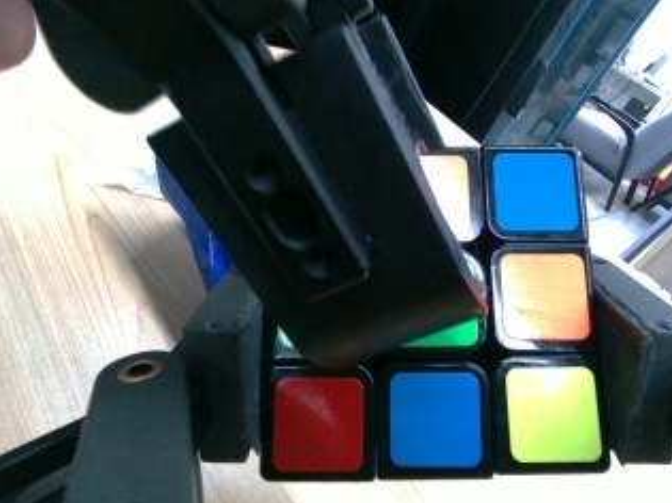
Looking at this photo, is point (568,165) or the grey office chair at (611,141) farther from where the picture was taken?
The grey office chair at (611,141)
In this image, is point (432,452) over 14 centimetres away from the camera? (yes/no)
No
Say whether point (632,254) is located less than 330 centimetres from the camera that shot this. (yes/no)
Yes
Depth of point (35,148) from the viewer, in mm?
Roughly 250 millimetres
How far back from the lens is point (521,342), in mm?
Roughly 77 millimetres
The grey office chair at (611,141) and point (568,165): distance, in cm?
Roughly 343.5 centimetres
